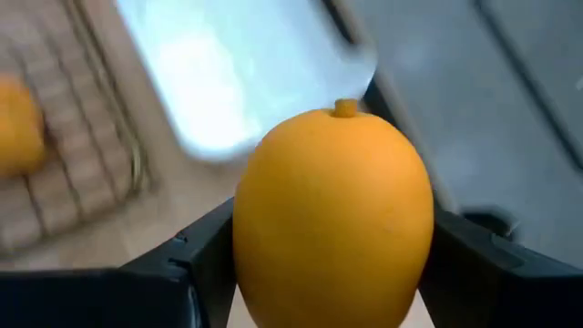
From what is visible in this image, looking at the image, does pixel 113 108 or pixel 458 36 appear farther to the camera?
pixel 458 36

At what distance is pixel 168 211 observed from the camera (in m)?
0.245

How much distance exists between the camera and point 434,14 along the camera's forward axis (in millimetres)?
1357

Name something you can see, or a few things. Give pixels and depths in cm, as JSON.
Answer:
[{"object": "round orange fruit", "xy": [334, 216], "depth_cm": 6.6}]

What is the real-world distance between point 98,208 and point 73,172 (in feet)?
0.119

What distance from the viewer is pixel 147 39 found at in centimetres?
19.4

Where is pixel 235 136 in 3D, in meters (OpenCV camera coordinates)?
(-0.037, -0.019, 0.194)

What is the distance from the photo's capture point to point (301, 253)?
2.68 inches

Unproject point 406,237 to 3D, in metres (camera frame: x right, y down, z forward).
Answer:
(0.027, 0.017, 0.070)

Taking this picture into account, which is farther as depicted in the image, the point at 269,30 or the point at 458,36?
the point at 458,36

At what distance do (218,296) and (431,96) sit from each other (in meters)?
1.375

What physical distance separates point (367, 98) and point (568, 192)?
1508 mm

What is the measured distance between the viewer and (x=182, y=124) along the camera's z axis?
18.0 cm

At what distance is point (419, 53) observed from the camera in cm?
130.1

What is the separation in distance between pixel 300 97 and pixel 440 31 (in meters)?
1.364

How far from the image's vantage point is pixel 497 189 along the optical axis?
121.6 centimetres

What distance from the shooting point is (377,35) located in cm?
129.3

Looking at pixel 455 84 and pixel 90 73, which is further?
pixel 455 84
